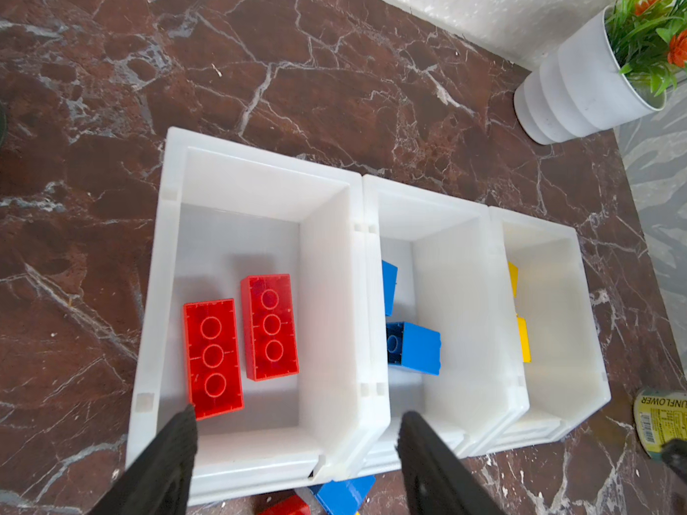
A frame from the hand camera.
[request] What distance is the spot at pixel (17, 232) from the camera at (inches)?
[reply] 6.8 in.
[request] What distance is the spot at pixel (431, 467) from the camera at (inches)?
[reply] 3.1 in.
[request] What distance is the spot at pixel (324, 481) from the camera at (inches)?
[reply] 8.4 in.
